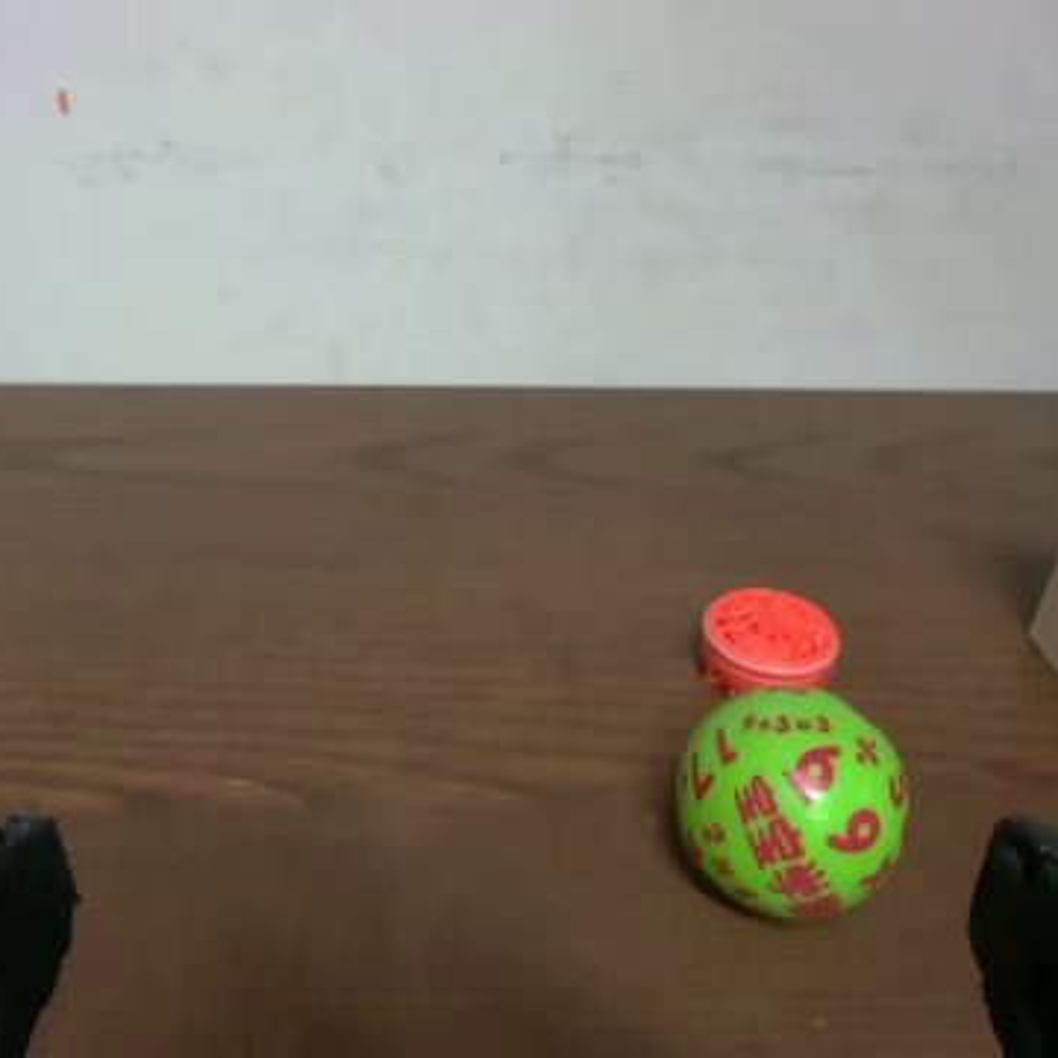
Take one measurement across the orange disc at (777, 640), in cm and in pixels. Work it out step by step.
Physical span ≈ 5.2 cm
Endpoints: (703, 640), (839, 640)
Span in the image = 839 − 703 = 136 px
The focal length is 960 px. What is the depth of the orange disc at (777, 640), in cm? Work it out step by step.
Distance from the camera = focal length × physical span / span in the image = 960 × 5.2 / 136 = 36.7 cm
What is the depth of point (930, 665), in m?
0.39
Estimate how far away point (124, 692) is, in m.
0.37
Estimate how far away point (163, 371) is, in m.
0.61
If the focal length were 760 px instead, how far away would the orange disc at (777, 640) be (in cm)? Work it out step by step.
Distance from the camera = focal length × physical span / span in the image = 760 × 5.2 / 136 = 29.1 cm
